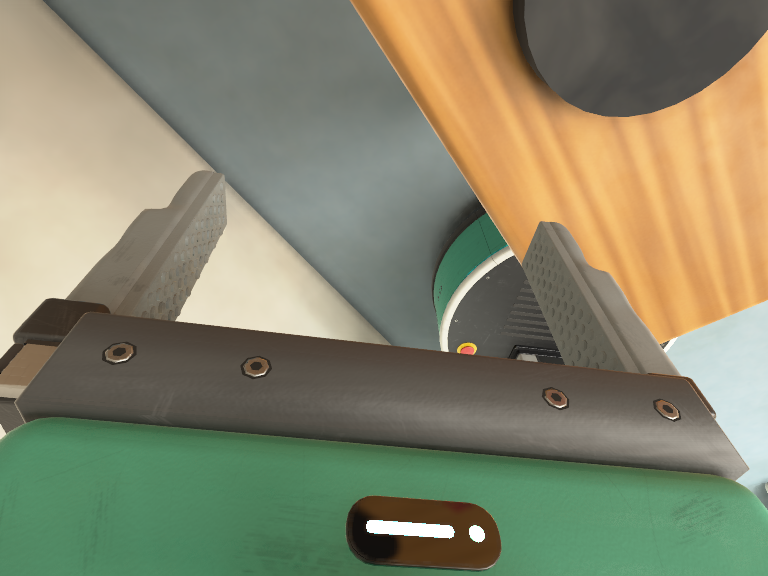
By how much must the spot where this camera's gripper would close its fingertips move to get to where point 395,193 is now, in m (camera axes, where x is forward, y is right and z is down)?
(0.966, 0.029, -0.213)

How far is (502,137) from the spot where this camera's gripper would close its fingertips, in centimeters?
17.0

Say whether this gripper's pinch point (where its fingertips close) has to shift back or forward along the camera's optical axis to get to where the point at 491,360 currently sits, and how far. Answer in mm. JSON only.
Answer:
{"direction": "back", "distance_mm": 81}

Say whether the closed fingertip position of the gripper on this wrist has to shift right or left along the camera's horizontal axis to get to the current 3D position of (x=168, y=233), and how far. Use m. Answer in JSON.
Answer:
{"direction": "left", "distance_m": 0.056}

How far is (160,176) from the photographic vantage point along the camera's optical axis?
907 mm

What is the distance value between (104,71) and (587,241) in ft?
3.308

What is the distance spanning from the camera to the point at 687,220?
13.23 inches

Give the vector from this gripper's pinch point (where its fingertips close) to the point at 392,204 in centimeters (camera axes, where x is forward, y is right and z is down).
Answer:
(98.5, 2.2, -18.9)

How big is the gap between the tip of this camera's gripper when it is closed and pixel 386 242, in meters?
1.060

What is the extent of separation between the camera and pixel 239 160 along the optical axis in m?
1.069

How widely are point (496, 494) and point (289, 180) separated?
1.110m

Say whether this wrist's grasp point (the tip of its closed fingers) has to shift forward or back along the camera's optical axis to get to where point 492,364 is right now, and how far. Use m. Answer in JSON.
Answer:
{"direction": "back", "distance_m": 0.082}

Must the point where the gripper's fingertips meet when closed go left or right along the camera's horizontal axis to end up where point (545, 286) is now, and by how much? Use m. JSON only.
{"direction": "right", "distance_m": 0.055}

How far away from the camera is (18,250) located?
597 mm

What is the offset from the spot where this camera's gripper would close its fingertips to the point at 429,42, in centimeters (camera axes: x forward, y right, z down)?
(9.6, 2.6, -11.8)

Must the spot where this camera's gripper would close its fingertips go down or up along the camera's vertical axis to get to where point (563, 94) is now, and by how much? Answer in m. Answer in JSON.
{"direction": "up", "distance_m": 0.086}

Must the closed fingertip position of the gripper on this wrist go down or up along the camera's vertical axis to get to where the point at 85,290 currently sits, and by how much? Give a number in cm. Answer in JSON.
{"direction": "down", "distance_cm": 2.4}

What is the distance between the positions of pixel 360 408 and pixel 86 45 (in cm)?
114.9

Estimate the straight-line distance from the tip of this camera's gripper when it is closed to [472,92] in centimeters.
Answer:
15.9

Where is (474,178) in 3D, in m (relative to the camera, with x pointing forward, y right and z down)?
(0.317, 0.064, -0.077)
